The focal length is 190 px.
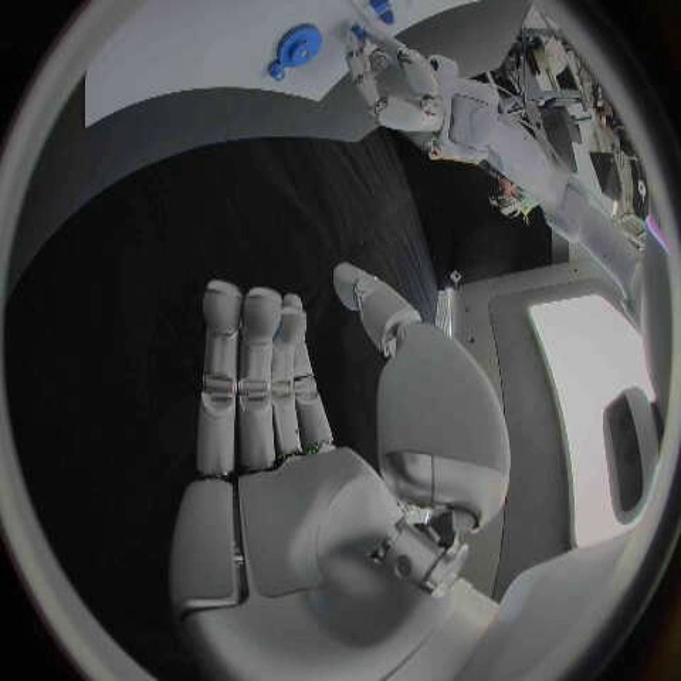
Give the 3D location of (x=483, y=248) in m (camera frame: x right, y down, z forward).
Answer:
(2.226, -1.092, 2.248)

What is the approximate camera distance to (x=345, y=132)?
1.566 ft

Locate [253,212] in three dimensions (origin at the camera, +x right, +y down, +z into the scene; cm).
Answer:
(-15.3, -19.1, 30.8)

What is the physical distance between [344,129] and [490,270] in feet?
10.20

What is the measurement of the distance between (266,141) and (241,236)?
0.20 metres

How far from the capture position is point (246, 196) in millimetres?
292

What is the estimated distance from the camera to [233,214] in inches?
10.79

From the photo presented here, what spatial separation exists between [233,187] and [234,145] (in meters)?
0.08

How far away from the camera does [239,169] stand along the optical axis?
0.890 ft

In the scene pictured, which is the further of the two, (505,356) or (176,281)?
(505,356)

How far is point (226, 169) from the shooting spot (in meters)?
0.25

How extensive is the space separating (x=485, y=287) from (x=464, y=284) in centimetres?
41.5

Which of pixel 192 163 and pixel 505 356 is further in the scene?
pixel 505 356

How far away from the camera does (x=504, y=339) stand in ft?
5.95

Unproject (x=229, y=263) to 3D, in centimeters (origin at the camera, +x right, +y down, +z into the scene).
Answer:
(-17.3, -10.0, 27.4)

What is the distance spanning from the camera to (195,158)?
0.659 feet

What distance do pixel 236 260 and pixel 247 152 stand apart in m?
0.18

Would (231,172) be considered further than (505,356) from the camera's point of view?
No

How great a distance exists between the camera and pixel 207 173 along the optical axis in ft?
0.74

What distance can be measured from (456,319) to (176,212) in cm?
314.5

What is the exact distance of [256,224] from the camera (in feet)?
1.04
